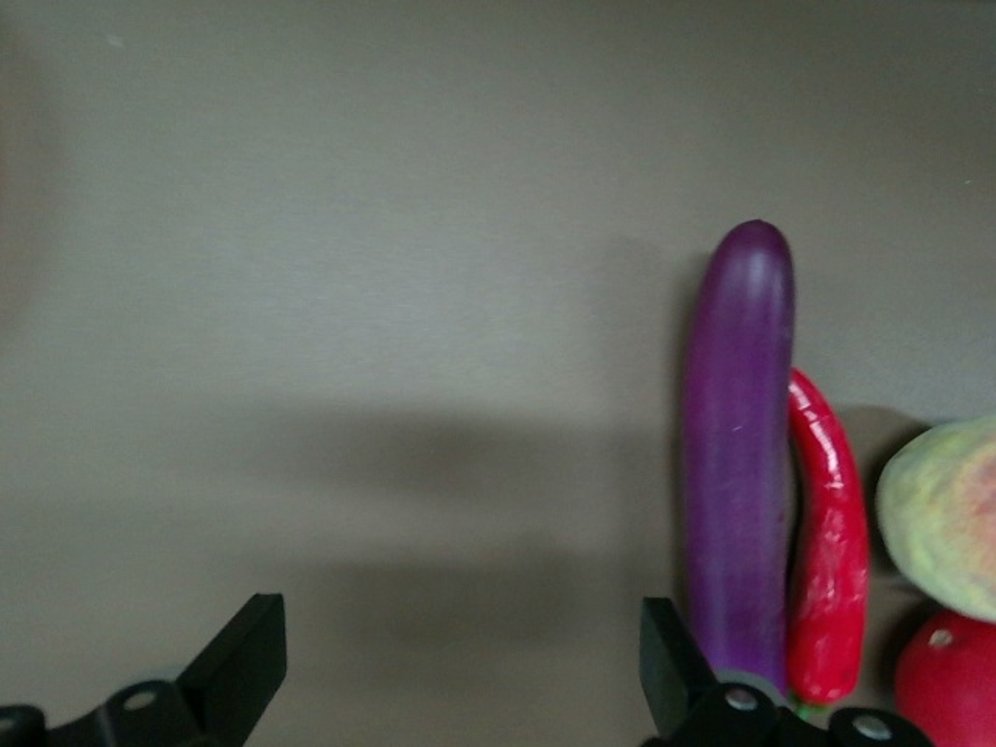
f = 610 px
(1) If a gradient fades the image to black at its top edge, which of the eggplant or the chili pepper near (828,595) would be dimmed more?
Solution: the eggplant
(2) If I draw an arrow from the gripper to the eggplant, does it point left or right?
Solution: right
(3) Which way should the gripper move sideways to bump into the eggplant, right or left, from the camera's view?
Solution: right
